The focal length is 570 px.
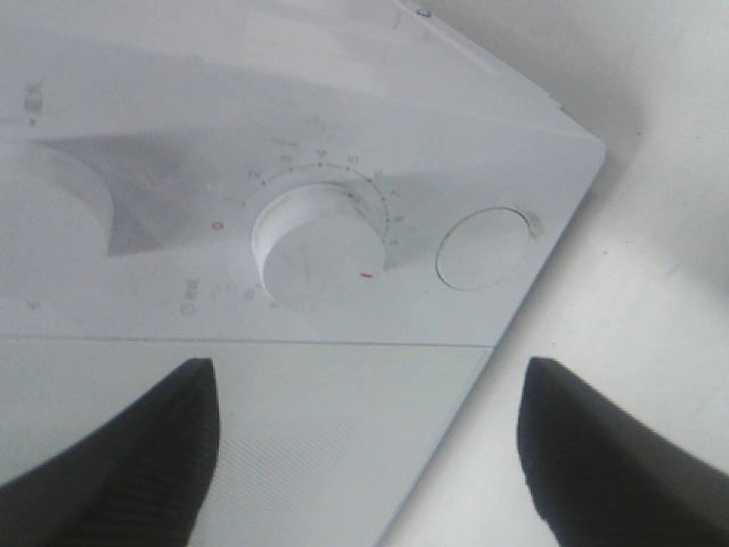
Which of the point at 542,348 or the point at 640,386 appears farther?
the point at 542,348

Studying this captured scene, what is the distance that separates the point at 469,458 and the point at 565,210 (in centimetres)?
12.4

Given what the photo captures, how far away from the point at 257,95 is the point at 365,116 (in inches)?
1.17

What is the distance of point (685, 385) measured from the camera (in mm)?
164

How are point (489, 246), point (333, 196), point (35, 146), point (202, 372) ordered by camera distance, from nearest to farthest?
point (202, 372) → point (35, 146) → point (333, 196) → point (489, 246)

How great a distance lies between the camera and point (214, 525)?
0.809ft

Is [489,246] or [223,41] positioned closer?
[223,41]

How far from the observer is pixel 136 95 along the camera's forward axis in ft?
0.453

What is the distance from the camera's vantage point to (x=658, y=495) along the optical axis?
0.236 feet

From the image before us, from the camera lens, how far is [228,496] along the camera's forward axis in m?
0.238

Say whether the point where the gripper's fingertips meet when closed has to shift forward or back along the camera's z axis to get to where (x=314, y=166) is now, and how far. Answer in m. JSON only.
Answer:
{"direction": "forward", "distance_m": 0.040}

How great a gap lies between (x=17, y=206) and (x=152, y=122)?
3.6 cm

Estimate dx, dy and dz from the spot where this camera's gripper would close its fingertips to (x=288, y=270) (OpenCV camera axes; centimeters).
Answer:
(-2.2, -2.6, 4.0)

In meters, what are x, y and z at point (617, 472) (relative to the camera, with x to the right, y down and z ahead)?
(0.036, 0.031, 0.081)

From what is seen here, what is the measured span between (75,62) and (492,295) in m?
0.151

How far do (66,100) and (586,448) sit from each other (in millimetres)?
132

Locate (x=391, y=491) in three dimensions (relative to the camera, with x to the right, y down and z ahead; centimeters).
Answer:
(1.3, 11.5, 27.2)

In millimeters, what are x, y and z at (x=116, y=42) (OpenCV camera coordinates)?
(-57, -48, 132)

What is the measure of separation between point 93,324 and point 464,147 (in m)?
0.123

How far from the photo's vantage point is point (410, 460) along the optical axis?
0.262 metres

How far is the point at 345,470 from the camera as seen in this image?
0.252 metres

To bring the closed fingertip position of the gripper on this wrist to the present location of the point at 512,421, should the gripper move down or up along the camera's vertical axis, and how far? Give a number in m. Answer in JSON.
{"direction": "down", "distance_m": 0.038}

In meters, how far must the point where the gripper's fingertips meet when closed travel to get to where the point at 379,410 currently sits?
0.119

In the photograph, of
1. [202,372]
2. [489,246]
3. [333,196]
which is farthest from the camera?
[489,246]

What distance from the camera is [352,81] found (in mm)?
158

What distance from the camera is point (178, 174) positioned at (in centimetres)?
15.2

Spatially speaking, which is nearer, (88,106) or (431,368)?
(88,106)
